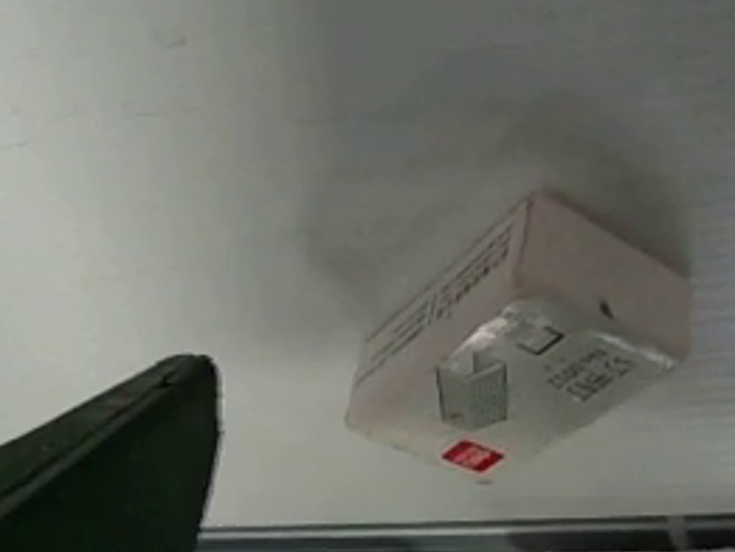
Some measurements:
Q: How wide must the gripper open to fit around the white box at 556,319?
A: 1.3 in
